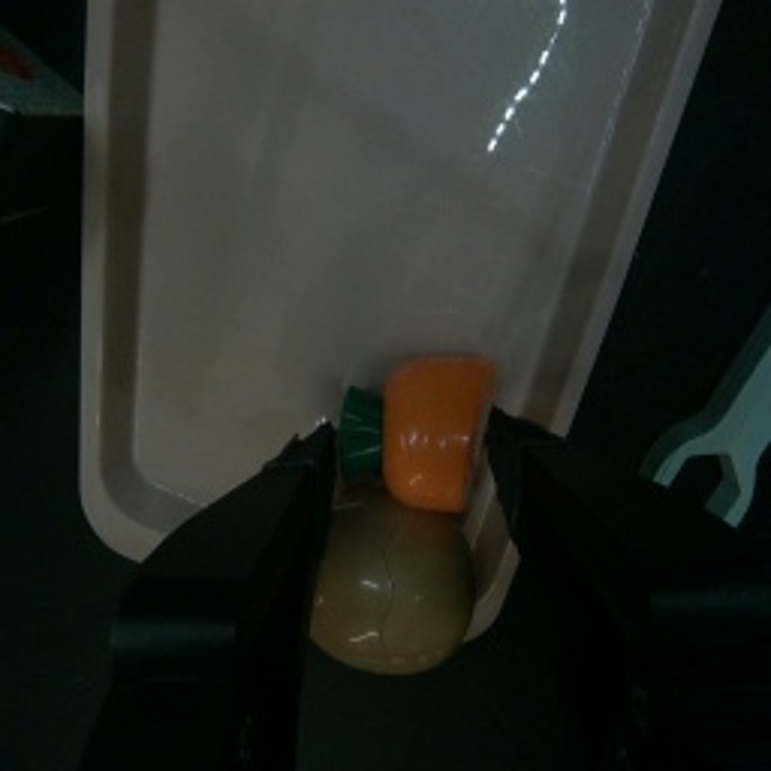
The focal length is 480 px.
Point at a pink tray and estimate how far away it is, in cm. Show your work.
Position in the image: (332, 212)
Endpoints: (82, 280), (624, 280)
Size in the image = 624 - 82 = 542 px
True size ≈ 16.1 cm
Distance from the camera = focal length × true size / size in the image = 480 × 16.1 / 542 = 14.3 cm
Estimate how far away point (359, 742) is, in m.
0.214
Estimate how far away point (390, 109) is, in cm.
13.7
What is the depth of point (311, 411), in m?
0.162
